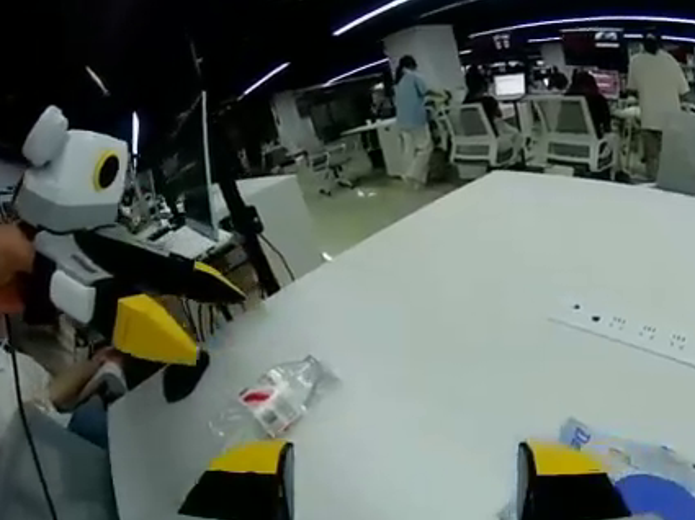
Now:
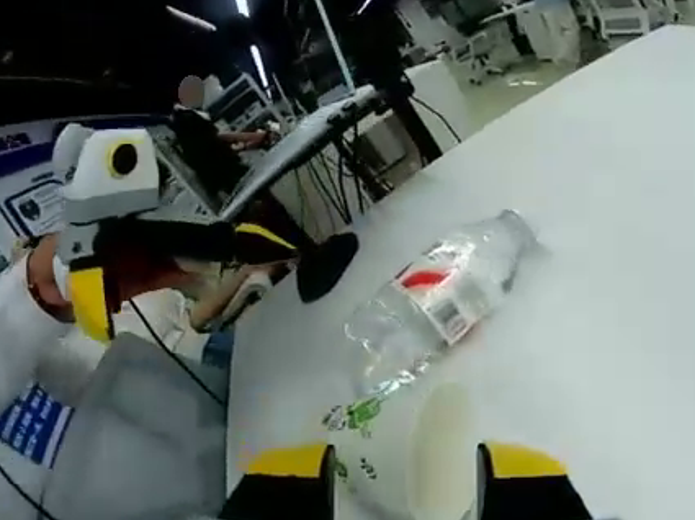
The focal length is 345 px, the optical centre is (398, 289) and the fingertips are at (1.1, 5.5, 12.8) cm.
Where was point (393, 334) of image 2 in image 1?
[240, 430]
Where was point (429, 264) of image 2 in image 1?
[261, 387]
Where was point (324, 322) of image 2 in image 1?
[188, 419]
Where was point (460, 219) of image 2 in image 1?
[282, 356]
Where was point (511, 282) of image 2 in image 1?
[309, 401]
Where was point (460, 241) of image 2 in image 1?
[279, 374]
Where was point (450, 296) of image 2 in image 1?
[272, 409]
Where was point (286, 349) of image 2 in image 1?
[160, 436]
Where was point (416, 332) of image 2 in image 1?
[253, 427]
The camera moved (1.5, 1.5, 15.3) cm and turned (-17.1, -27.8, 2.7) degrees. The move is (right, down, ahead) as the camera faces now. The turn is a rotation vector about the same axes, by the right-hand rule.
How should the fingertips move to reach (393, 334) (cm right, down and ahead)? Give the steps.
In image 1: (240, 430)
Lens distortion: too large to triangulate
Depth ≈ 22.1 cm
Right of the camera = (x − centre x) × depth / focal length = (393 − 398) × 22.1 / 345 = -0.3 cm
Down from the camera = (y − centre y) × depth / focal length = (334 − 289) × 22.1 / 345 = 2.9 cm
Offset = (right, down, depth) − fingertips = (-0.3, 2.9, 22.1) − (1.1, 5.5, 12.8) = (-1.4, -2.6, 9.3) cm
If I closed now, would that point be between the fingertips? no
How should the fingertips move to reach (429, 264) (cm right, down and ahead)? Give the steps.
In image 1: (261, 387)
Lens distortion: too large to triangulate
Depth ≈ 22.0 cm
Right of the camera = (x − centre x) × depth / focal length = (429 − 398) × 22.0 / 345 = 2.0 cm
Down from the camera = (y − centre y) × depth / focal length = (264 − 289) × 22.0 / 345 = -1.6 cm
Offset = (right, down, depth) − fingertips = (2.0, -1.6, 22.0) − (1.1, 5.5, 12.8) = (0.9, -7.1, 9.2) cm
If I closed now, would that point be between the fingertips? no
